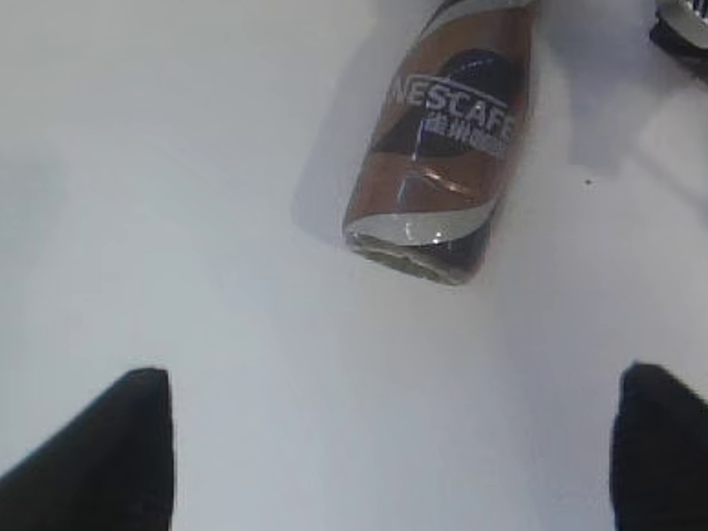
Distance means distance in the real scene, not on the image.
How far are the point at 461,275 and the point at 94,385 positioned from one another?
16.5cm

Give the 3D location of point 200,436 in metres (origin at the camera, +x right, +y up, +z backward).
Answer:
(-0.065, -0.072, -0.391)

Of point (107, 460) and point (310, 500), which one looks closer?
point (107, 460)

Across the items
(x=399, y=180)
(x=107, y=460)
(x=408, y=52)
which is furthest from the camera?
(x=408, y=52)

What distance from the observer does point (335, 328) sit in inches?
15.45

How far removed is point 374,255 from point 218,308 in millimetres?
72

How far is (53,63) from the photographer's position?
0.399 m

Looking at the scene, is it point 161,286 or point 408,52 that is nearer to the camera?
point 408,52

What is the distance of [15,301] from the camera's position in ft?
1.292

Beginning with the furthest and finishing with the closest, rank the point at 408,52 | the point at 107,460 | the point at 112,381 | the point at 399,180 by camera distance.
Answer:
the point at 112,381
the point at 408,52
the point at 399,180
the point at 107,460

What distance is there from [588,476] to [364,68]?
0.201 metres

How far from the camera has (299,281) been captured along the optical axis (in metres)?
0.394

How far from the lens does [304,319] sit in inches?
15.46

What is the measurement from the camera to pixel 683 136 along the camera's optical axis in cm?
39.6

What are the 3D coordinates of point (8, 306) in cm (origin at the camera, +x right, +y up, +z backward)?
(-14.8, -1.7, -39.4)

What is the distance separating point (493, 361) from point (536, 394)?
0.023 m

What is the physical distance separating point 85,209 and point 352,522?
176 mm

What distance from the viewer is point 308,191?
0.395 meters

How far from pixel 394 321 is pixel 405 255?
2.38 inches

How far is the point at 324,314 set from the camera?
0.393 m

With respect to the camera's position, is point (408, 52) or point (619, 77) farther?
point (619, 77)

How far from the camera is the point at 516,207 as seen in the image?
395 millimetres

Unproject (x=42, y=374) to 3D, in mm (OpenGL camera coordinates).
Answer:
(-132, -46, -392)
